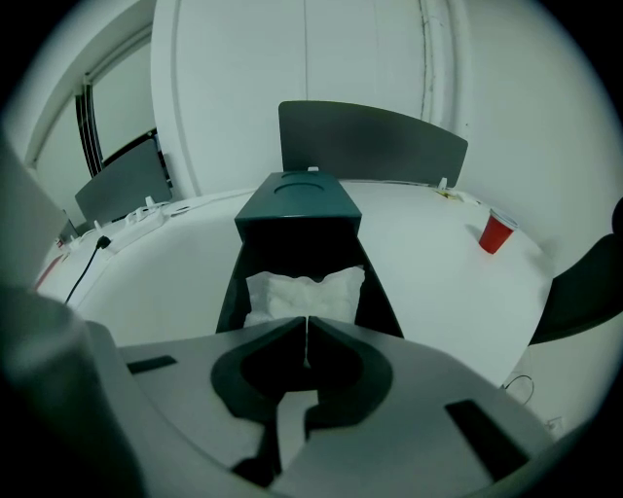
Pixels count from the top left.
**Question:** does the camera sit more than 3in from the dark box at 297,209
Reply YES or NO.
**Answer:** YES

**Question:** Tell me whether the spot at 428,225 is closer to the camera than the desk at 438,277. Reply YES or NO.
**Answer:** NO

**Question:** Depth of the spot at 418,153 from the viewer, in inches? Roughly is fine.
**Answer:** Looks like 17in.

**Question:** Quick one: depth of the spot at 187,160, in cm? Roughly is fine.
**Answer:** It's about 42cm away.

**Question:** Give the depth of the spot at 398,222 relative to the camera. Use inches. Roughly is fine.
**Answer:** The camera is 12in from the spot at 398,222.

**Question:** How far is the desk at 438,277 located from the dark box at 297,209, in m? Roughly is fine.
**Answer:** Roughly 0.23m in a straight line.

